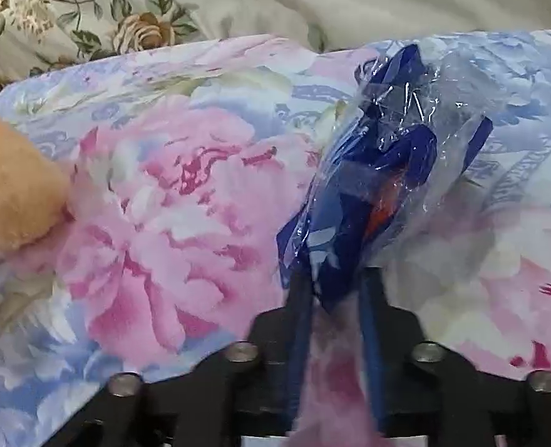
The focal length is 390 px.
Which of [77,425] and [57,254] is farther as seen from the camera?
[57,254]

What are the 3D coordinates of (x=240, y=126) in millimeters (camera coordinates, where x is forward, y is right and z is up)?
(195, -19, 50)

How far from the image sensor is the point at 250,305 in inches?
5.50

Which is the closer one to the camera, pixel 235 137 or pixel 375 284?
pixel 375 284

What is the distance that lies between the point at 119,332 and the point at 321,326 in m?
0.077

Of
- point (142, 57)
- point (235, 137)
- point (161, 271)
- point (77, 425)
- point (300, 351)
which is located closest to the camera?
point (77, 425)

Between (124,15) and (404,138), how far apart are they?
68.5cm

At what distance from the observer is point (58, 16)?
62.8 centimetres

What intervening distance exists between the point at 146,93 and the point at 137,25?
1.628 ft

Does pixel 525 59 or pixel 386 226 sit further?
pixel 525 59

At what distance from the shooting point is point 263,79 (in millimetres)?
218

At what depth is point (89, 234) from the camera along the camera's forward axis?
6.50 inches

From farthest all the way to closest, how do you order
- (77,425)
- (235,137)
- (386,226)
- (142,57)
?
(142,57) → (235,137) → (386,226) → (77,425)

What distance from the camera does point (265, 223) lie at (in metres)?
0.159

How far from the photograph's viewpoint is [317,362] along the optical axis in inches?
4.92

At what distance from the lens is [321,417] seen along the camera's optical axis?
11.4 centimetres

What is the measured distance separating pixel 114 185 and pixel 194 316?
84 mm

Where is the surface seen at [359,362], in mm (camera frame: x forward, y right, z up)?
(123, 27, -48)

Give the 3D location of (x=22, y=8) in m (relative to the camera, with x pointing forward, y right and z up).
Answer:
(0.627, -0.589, 0.445)

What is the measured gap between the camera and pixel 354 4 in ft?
1.573

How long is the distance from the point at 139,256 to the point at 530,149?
0.632ft

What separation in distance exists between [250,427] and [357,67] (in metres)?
0.201

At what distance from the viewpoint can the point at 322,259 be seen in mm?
111
